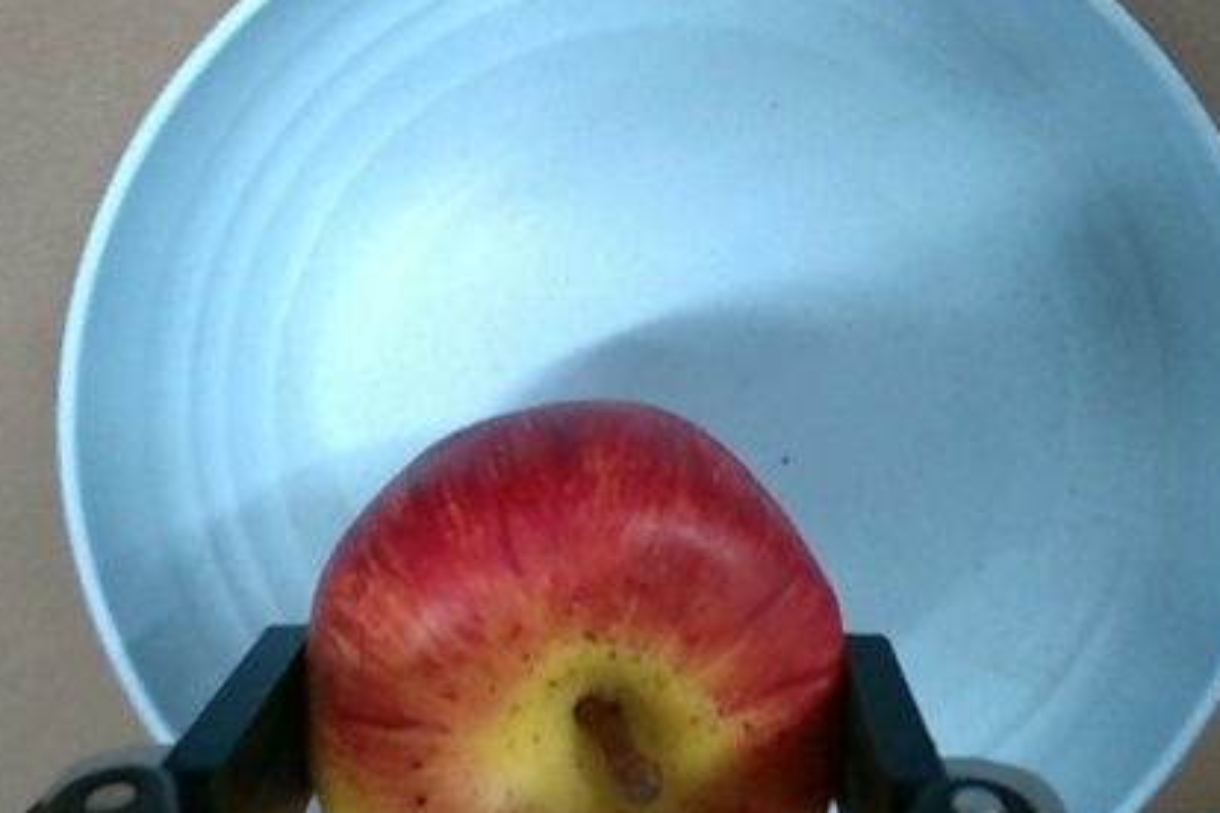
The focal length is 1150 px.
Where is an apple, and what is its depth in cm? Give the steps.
Pixel: (576, 687)
Edge pixels: (307, 693), (835, 693)
Span in the image = 835 - 307 = 528 px
True span: about 6.4 cm
Depth = focal length * true span / span in the image = 1150 * 6.4 / 528 = 13.9 cm
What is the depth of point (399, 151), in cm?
19.5
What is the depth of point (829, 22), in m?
0.188
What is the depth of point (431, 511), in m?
0.136
